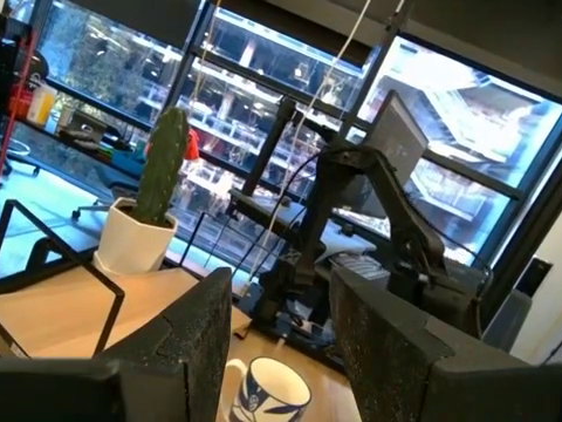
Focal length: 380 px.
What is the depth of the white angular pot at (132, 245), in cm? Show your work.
Real span ≈ 12.2 cm
Opposite edges: (103, 229), (163, 255)
Apparent span = √((163 - 103)² + (255 - 229)²) = 65 px
Depth = focal length · real span / apparent span = 380 · 12.2 / 65 = 71.3 cm
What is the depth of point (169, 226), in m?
0.759
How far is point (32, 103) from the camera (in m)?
2.137
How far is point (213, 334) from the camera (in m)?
0.076
